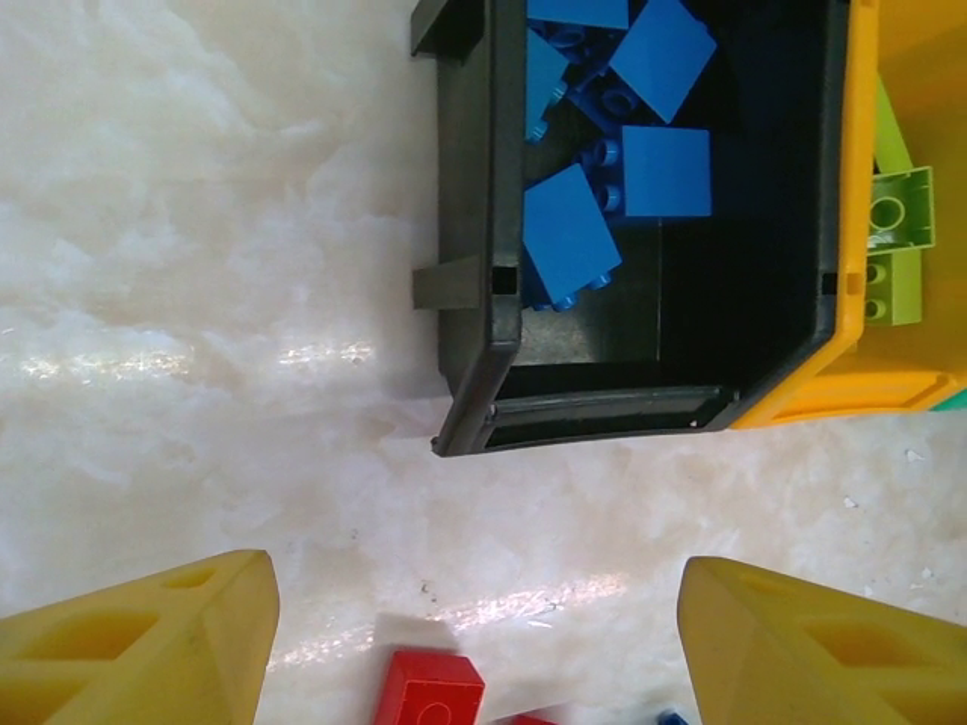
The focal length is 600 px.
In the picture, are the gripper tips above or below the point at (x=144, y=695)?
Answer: In the picture, the gripper tips are above the point at (x=144, y=695).
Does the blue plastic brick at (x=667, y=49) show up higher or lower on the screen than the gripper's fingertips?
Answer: The blue plastic brick at (x=667, y=49) is higher in the image.
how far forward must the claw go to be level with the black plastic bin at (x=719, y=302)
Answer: 5.7 in more.
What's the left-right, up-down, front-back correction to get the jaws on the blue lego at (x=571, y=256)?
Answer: Approximately 1.3 in to the right, 0.7 in up and 5.2 in forward.
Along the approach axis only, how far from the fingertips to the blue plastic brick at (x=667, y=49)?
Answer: 6.7 in or so.
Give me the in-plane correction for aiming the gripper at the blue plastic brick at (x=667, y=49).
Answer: 2.6 in to the right and 3.2 in up should do it.
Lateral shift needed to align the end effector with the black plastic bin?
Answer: Roughly 3.6 in to the right.
